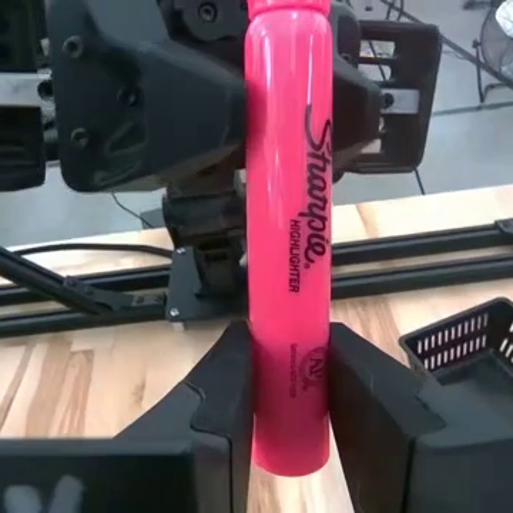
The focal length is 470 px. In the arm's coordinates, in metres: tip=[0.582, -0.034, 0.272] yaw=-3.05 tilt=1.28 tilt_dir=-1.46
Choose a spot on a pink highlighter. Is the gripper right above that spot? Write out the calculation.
Pink highlighter: at (288, 37)
Where the gripper would land: (288, 337)
Offset right in the picture ≈ 0.003 m
Offset up in the picture ≈ 0.012 m
Picture right, in the arm's axes = (cos(yaw), sin(yaw)) = (cos(-3.05), sin(-3.05)) = (-0.996, -0.091)
Picture up, in the arm's axes = (-sin(yaw), cos(yaw)) = (0.091, -0.996)
Move = offset right · picture right + offset up · picture up = 0.003 · (-0.996, -0.091) + 0.012 · (0.091, -0.996) = (-0.002, -0.012) m
New position = tip + move = (0.582, -0.034) + (-0.002, -0.012) = (0.580, -0.046) m
Distance to move = √((-0.002)² + (-0.012)²) = 0.012 m
Lined up (within 0.02 m)? 0.012 < 0.02, so yes
